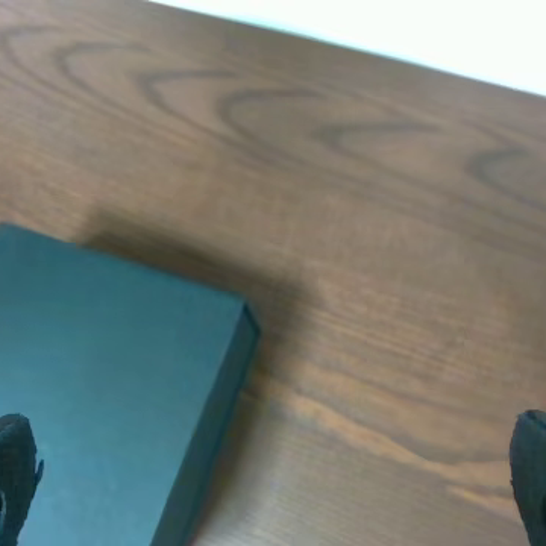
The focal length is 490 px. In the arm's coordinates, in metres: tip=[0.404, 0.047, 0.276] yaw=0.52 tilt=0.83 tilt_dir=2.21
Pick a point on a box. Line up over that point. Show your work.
Box: pixel (90, 343)
Where the gripper would land: (313, 468)
Gap right in the image: about -0.141 m
Gap up in the image: about 0.074 m
Image right, in the arm's axes = (cos(yaw), sin(yaw)) = (cos(0.52), sin(0.52)) = (0.868, 0.497)
Image up, in the arm's axes = (-sin(yaw), cos(yaw)) = (-0.497, 0.868)
Move = gap right * image right + gap up * image up = -0.141 * (0.868, 0.497) + 0.074 * (-0.497, 0.868) = (-0.159, -0.006) m
Goal = tip + move = (0.404, 0.047) + (-0.159, -0.006) = (0.245, 0.041) m
Distance to move = sqrt((-0.159)^2 + (-0.006)^2) = 0.159 m
Lined up already (within 0.02 m)? 0.159 >= 0.02, so no
